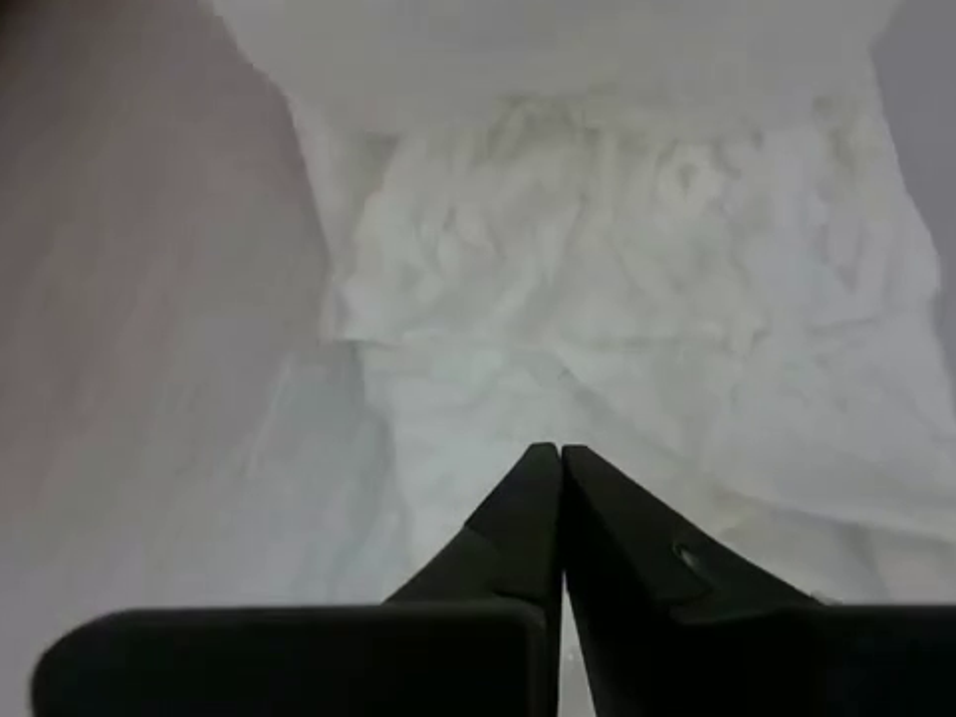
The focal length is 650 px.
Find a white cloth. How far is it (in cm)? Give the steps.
Pixel: (640, 295)
Endpoints: (365, 368), (936, 342)
Size in pixels = sqrt((936 - 365)**2 + (368 - 342)**2) = 572 px
Actual size ~ 21.9 cm
Depth = focal length * actual size / size in pixels = 650 * 21.9 / 572 = 24.9 cm
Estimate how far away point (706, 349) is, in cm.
24.8
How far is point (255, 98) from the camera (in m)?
0.29
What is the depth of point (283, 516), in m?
0.25
